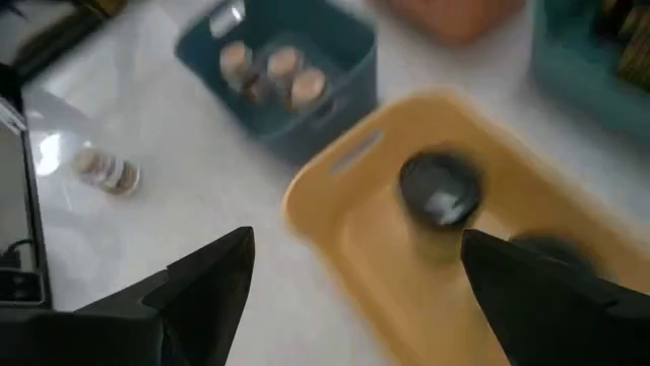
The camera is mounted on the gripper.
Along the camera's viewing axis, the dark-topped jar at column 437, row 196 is 16 cm out.
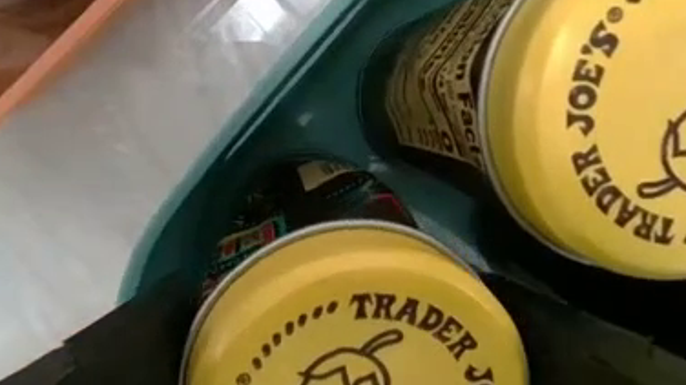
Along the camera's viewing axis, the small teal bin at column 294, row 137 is 19 cm out.
